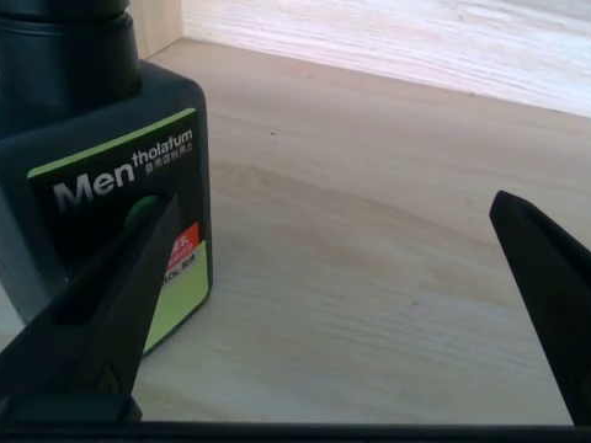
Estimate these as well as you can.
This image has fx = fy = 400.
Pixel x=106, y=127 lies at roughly 98 mm from the camera.
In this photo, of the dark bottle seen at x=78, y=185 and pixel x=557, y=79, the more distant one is pixel x=557, y=79.
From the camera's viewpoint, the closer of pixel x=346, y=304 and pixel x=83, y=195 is pixel x=83, y=195.
